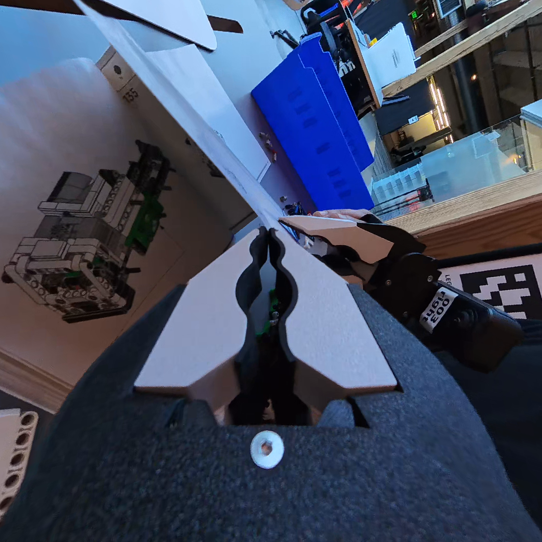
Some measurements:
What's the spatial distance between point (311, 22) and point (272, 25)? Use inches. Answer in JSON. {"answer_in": 18.3}
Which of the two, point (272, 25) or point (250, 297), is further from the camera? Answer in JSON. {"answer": "point (272, 25)"}
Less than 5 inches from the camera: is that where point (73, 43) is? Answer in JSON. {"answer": false}
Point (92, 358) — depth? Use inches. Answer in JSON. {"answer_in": 6.5}
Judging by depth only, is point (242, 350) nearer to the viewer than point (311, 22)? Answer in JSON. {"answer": true}
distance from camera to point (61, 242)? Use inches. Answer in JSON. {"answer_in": 6.5}
